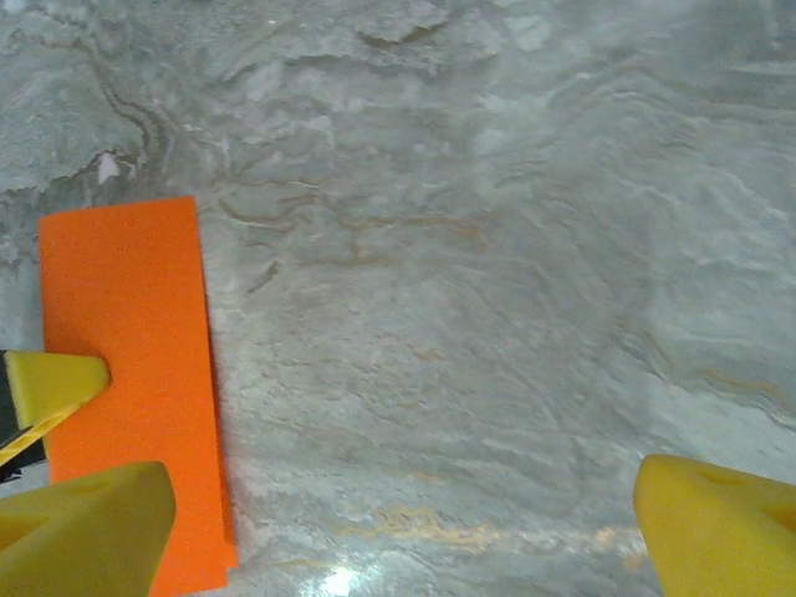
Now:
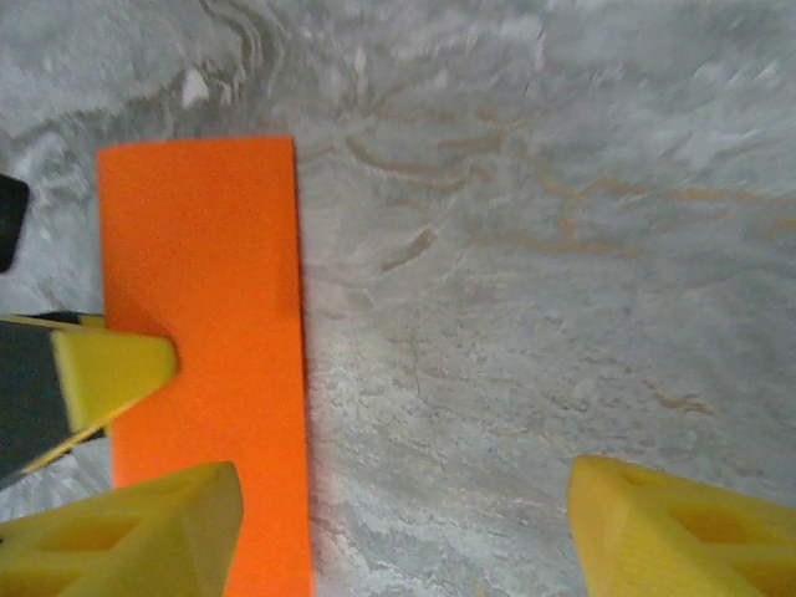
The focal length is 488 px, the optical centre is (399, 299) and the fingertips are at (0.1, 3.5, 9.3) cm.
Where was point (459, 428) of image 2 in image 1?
[306, 400]
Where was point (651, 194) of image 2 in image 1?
[397, 223]
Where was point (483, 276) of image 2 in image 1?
[311, 289]
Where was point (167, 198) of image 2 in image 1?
[95, 252]
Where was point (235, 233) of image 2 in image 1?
[151, 274]
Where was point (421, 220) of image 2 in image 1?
[270, 254]
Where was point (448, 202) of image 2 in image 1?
[286, 240]
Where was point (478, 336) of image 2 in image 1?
[312, 331]
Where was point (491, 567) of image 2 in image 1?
[335, 501]
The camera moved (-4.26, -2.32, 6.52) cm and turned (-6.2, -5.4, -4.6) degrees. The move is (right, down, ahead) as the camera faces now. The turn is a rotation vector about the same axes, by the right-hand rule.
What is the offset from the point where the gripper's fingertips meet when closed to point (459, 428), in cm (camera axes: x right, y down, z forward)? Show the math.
Same point in image 1: (306, 400)
Lens distortion: small
With the camera's turn undone = (306, 400) rotated by (6.2, 5.4, 4.6) degrees = (349, 339)
Parallax in x = 349 - 459 = -110 px
Pixels from centre = 349 - 399 = -50 px
Depth = (focal length * move right - pixels from centre * move ahead) / parallax = (488 * (-4.26) - (-50) * 6.52) / (-110) = (-2078.88 - (-326)) / (-110) = -1752.88 / (-110) = 15.9 cm
Right of the camera = (x - centre x) * depth / focal length = (459 - 399) * 15.9 / 488 = 2.0 cm
Down from the camera = (y - centre y) * depth / focal length = (428 - 299) * 15.9 / 488 = 4.2 cm
Offset = (right, down, depth) - fingertips = (2.0, 4.2, 15.9) - (0.1, 3.5, 9.3) = (1.9, 0.7, 6.6) cm
Would the fingertips close on that exact spot? no
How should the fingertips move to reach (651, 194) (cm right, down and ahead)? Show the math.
Same point in image 1: (397, 223)
Lens distortion: small
With the camera's turn undone = (397, 223) rotated by (6.2, 5.4, 4.6) degrees = (452, 169)
Parallax in x = 452 - 651 = -199 px
Pixels from centre = 452 - 399 = 53 px
Depth = (focal length * move right - pixels from centre * move ahead) / parallax = (488 * (-4.26) - 53 * 6.52) / (-199) = (-2078.88 - 345.56) / (-199) = -2424.44 / (-199) = 12.2 cm
Right of the camera = (x - centre x) * depth / focal length = (651 - 399) * 12.2 / 488 = 6.3 cm
Down from the camera = (y - centre y) * depth / focal length = (194 - 299) * 12.2 / 488 = -2.6 cm
Offset = (right, down, depth) - fingertips = (6.3, -2.6, 12.2) - (0.1, 3.5, 9.3) = (6.2, -6.1, 2.9) cm
Would the fingertips close on that exact spot? no
